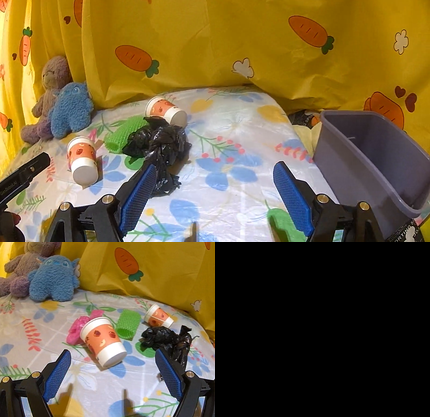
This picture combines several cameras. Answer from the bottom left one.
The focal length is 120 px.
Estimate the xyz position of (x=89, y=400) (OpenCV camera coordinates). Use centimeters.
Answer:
(-3.1, 11.5, 16.6)

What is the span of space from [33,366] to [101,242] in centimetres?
38.9

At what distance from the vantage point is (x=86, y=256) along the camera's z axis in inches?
13.96

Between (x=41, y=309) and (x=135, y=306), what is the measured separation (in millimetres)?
333

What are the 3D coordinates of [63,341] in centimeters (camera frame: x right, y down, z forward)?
(-10.0, 2.7, 25.8)

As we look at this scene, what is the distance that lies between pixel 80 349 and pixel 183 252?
45.0 cm

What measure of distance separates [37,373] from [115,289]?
445 mm

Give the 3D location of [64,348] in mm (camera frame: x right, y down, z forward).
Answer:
(-91, 42, 241)

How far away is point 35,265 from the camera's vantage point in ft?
1.271

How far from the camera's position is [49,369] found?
0.271 ft

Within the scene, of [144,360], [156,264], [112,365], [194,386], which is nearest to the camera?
[194,386]

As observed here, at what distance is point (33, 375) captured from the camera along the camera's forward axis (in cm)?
7.1

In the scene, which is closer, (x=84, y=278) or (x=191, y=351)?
(x=191, y=351)

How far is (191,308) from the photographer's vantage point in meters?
0.414

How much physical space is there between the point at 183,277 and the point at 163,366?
0.408 meters

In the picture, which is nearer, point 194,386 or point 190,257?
point 194,386

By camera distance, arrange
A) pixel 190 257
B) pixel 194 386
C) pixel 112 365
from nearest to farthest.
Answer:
pixel 194 386 < pixel 112 365 < pixel 190 257

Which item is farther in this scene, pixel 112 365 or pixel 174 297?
pixel 174 297

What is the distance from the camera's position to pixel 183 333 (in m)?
0.229

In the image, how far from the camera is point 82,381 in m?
0.192

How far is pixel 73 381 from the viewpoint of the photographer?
0.619 ft

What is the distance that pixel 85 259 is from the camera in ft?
1.196

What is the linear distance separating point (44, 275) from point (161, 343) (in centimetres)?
40.9
